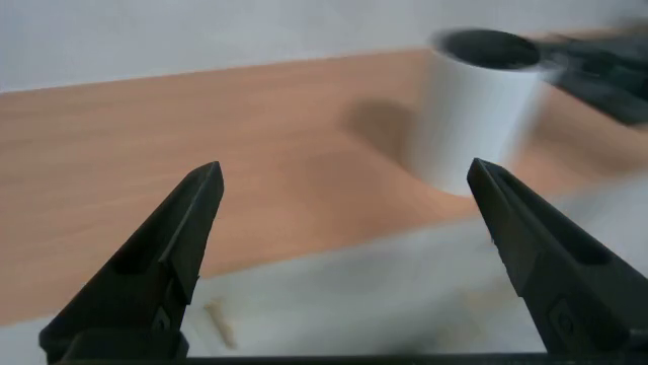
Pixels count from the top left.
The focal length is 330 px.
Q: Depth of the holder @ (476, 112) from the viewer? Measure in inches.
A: approximately 16.6 inches
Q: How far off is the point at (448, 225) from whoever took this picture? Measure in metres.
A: approximately 0.526 metres
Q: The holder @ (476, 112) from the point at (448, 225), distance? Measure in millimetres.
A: approximately 189 millimetres
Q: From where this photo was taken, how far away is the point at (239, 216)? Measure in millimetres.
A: approximately 473 millimetres
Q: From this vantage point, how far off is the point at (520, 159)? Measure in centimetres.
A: approximately 58.2 centimetres
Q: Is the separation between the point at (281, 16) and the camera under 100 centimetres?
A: yes
